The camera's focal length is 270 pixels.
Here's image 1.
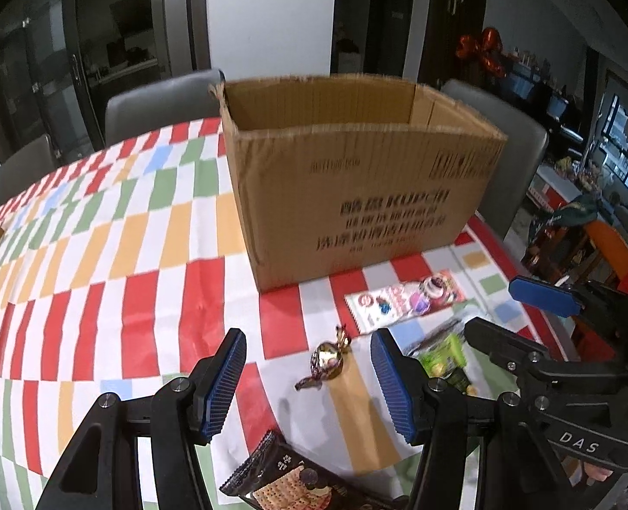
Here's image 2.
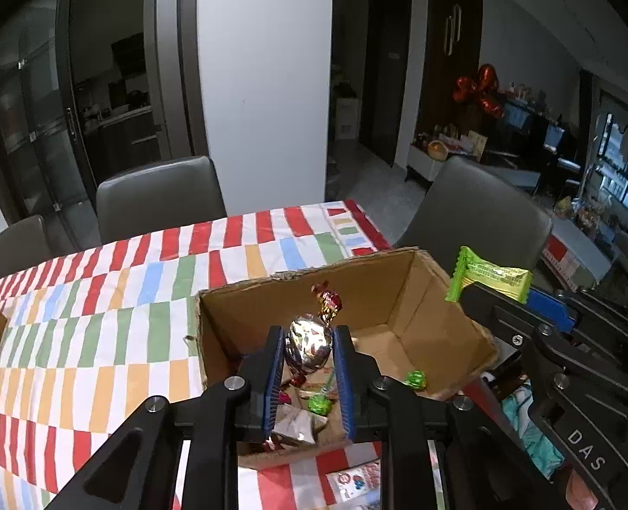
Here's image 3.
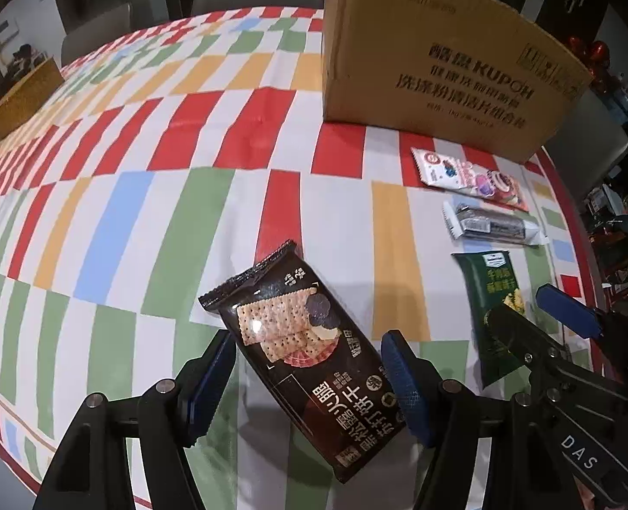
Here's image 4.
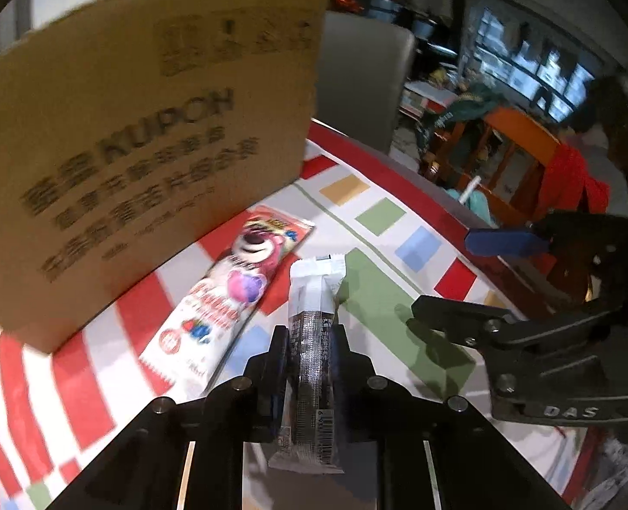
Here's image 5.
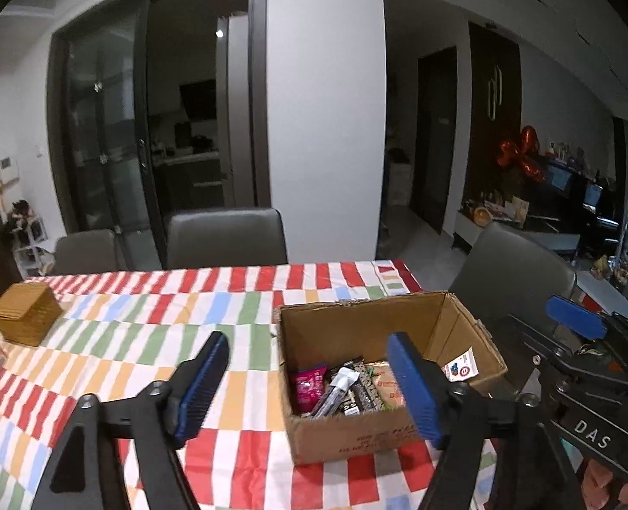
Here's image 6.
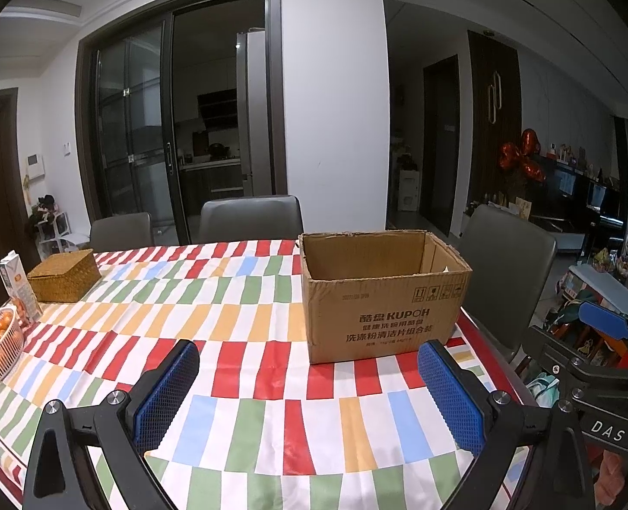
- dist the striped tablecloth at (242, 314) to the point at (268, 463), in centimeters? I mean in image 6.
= 29.9
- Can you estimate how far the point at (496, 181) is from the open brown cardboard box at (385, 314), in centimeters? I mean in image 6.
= 267.7
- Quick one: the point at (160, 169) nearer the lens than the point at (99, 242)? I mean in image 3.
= No.
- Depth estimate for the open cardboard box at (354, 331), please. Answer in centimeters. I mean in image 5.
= 33.3
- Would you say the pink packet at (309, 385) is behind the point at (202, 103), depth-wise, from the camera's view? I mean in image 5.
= No.
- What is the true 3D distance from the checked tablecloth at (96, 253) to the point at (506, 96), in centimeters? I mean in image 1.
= 345.5
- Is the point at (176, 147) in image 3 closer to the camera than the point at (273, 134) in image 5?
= Yes.
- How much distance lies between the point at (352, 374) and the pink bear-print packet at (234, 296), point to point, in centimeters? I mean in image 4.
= 7.5
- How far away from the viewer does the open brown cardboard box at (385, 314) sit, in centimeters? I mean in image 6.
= 33.6
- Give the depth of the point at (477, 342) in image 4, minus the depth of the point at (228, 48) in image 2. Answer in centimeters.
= -75.6
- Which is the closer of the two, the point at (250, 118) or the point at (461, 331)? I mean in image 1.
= point at (461, 331)
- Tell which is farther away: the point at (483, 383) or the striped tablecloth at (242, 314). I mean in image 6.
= striped tablecloth at (242, 314)
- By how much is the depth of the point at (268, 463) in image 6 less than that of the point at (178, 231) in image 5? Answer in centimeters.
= 51.6
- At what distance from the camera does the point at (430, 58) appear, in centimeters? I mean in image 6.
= 247.3
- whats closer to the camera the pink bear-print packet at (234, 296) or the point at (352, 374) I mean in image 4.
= point at (352, 374)
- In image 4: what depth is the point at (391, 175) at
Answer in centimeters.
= 22.7
